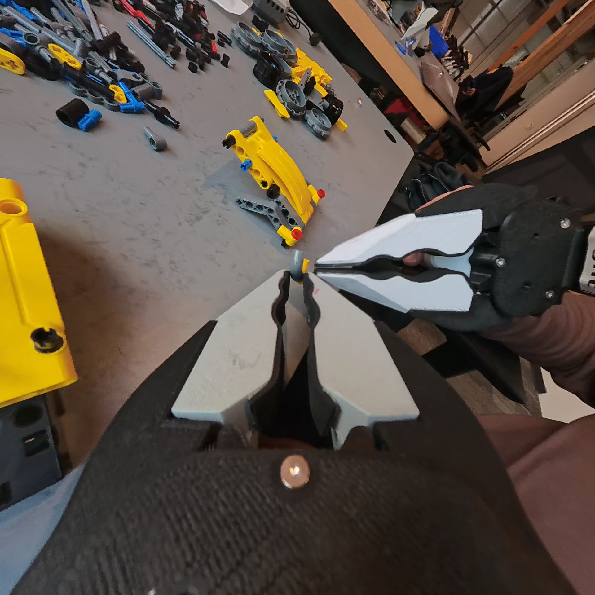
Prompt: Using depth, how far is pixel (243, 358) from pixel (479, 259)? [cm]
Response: 16.3 centimetres.

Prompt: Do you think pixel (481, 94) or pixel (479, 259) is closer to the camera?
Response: Pixel (479, 259).

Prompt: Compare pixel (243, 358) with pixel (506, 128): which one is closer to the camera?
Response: Pixel (243, 358).

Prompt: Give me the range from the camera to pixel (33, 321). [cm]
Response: 7.3 centimetres.

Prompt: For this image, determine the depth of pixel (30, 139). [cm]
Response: 12.5 centimetres.

